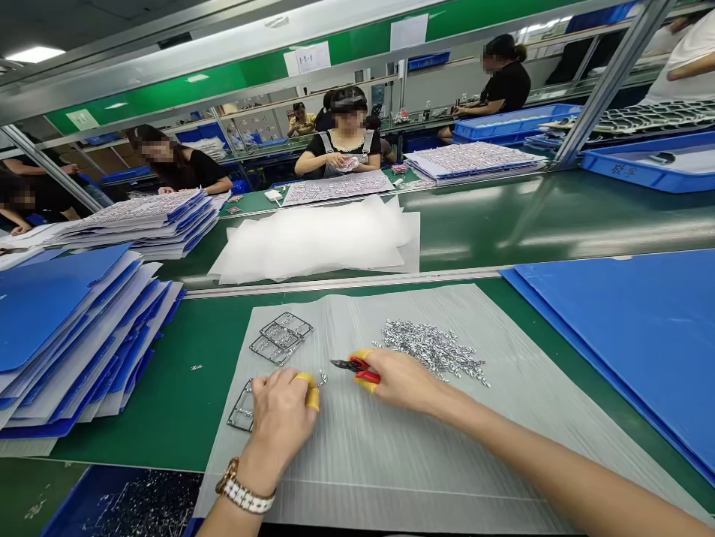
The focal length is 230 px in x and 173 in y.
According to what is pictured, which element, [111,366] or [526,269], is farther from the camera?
[526,269]

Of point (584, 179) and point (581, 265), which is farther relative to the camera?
point (584, 179)

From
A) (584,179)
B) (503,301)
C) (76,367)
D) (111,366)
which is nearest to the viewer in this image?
(76,367)

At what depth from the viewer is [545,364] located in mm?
436

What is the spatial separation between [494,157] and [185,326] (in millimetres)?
1421

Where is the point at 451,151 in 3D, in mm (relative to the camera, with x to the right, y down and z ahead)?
(442, -759, 1265)

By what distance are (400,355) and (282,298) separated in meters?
0.34

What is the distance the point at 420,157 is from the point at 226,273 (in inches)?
47.47

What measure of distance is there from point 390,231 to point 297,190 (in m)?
0.73

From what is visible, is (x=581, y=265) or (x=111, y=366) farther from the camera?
(x=581, y=265)

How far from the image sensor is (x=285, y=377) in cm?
31.8

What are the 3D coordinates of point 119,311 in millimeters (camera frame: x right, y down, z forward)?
(-473, 115, 374)

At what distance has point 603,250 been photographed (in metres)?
1.36

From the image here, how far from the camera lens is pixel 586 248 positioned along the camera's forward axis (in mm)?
1326

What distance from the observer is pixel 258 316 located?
503 millimetres

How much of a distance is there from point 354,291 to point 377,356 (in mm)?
226

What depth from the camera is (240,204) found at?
3.904 ft

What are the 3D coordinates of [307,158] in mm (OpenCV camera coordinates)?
(-272, -786, 1216)

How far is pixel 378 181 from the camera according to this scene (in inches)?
44.85

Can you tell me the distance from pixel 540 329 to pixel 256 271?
0.64 meters

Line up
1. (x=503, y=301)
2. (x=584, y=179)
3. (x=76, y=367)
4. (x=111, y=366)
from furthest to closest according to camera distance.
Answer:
(x=584, y=179) > (x=503, y=301) > (x=111, y=366) > (x=76, y=367)

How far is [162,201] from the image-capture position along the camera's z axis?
84.2 cm

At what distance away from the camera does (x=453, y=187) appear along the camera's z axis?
1.13m
